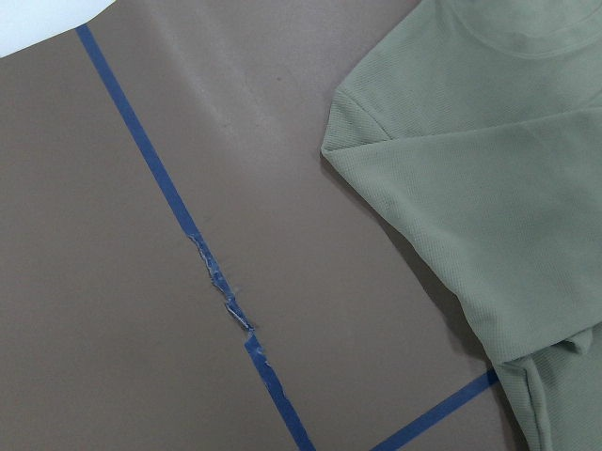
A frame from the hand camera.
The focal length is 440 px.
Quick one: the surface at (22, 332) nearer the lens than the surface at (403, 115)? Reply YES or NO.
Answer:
YES.
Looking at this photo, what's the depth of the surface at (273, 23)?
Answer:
14.6 inches.
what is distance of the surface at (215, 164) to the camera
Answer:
13.4 inches.
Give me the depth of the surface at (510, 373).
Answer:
12.5 inches.
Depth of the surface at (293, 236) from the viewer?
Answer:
13.1 inches.
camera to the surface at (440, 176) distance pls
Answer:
13.9 inches.
